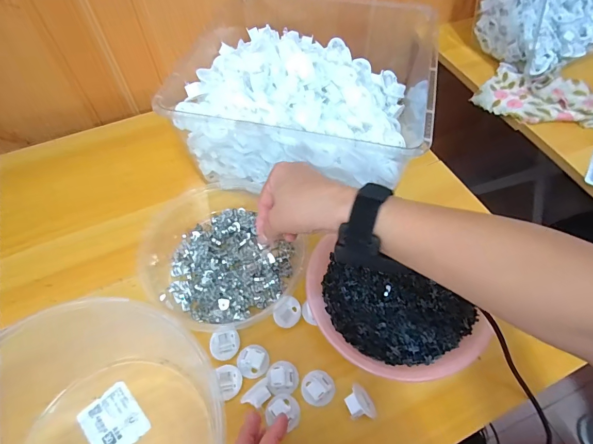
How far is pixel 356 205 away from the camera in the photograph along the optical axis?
0.939ft

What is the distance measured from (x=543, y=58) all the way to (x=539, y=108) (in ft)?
0.30

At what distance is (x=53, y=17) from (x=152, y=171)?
232 mm

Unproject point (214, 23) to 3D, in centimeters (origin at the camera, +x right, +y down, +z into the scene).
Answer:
(-12.7, -30.7, 56.7)

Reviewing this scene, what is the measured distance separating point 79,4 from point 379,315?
54.9 cm

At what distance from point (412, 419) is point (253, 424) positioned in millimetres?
150

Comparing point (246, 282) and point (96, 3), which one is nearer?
point (246, 282)

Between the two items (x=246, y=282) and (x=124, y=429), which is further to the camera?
(x=246, y=282)

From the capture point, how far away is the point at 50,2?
47.3 cm

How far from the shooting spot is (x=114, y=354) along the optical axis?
1.223ft

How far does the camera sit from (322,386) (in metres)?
0.35

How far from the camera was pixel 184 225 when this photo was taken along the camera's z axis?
0.50 m

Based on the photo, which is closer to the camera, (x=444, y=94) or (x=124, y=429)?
(x=124, y=429)

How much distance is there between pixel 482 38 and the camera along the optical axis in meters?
0.66

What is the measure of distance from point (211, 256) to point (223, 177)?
11.3 cm

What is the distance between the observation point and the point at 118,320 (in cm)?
36.9

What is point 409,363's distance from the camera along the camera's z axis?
35.7cm

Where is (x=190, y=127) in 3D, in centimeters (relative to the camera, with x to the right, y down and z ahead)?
(-12.2, -10.8, 41.9)

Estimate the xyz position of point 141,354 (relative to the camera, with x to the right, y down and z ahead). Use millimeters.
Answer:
(-159, 135, 375)

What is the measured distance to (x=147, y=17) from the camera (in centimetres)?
53.0

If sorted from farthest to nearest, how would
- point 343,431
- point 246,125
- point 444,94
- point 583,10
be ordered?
point 444,94
point 583,10
point 246,125
point 343,431

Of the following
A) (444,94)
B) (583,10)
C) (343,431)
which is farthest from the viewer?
(444,94)

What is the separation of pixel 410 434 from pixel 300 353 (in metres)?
0.13
